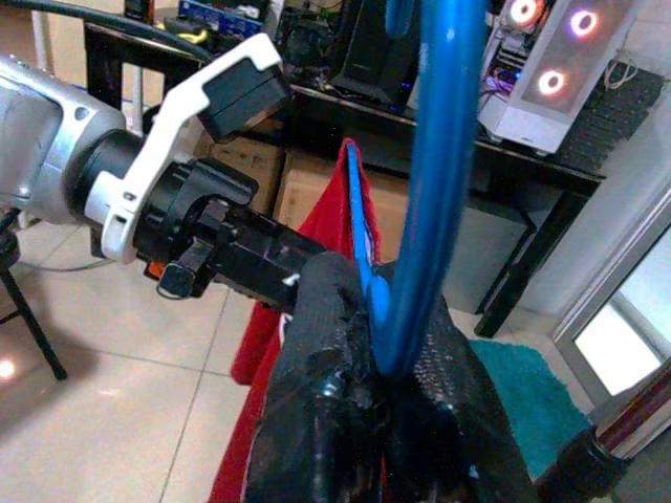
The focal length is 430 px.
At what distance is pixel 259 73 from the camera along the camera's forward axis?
6.83 inches

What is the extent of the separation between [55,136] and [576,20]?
111.5 cm

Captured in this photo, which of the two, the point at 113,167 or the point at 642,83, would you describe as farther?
the point at 642,83

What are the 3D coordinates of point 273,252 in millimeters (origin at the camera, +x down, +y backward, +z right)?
(4, -191, -29)

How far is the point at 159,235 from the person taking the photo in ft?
0.613

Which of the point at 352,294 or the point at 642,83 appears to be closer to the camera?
the point at 352,294

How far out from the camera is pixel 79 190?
7.54 inches

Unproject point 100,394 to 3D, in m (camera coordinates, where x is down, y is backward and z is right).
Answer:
(0.340, -0.925, -0.528)

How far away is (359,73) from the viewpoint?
1.034m

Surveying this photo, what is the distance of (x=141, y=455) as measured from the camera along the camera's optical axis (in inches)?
33.91

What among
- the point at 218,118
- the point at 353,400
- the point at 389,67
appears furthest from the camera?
the point at 389,67

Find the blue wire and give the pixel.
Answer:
(432, 200)

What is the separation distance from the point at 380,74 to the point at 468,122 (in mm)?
1068

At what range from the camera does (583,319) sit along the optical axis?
1.337 metres

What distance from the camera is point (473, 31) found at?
5.0 centimetres

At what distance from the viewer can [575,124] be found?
1.109 meters

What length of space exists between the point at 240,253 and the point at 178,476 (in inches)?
33.94

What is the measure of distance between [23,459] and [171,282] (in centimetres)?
93.0
